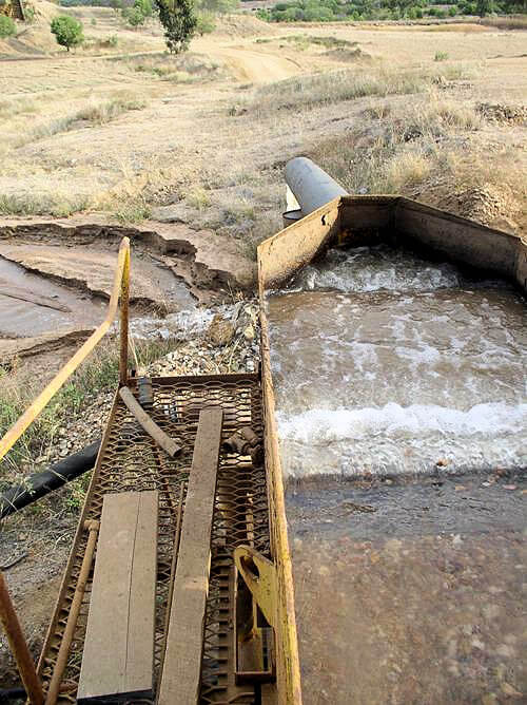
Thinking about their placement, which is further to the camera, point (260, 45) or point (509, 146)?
point (260, 45)

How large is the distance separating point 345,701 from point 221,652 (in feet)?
1.85

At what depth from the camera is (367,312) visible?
4.91 meters

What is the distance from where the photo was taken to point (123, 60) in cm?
3003

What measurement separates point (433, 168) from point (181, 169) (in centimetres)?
529

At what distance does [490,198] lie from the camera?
6.41m

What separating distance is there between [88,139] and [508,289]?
12635 millimetres

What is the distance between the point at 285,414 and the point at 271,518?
1.70 meters

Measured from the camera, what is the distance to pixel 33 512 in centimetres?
384

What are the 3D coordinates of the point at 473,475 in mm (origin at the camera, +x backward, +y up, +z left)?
(-3217, -720, -1232)

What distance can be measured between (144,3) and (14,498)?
1962 inches

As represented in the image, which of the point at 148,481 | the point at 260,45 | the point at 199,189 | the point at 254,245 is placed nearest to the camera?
the point at 148,481

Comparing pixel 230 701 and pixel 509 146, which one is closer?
pixel 230 701

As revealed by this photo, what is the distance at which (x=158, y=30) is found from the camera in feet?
143

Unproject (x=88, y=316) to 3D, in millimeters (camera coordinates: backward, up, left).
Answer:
(-6930, 459, 2216)

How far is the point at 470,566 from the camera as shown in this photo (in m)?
2.72

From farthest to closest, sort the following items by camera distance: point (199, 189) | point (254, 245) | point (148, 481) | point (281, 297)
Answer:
point (199, 189)
point (254, 245)
point (281, 297)
point (148, 481)

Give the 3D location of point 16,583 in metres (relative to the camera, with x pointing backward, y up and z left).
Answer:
(-3.28, -1.38, 1.48)

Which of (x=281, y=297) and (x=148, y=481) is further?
(x=281, y=297)

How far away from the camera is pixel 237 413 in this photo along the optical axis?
3.33 meters

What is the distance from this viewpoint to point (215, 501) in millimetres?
2623

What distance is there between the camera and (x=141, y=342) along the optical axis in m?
5.82

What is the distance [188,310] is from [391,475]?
389cm
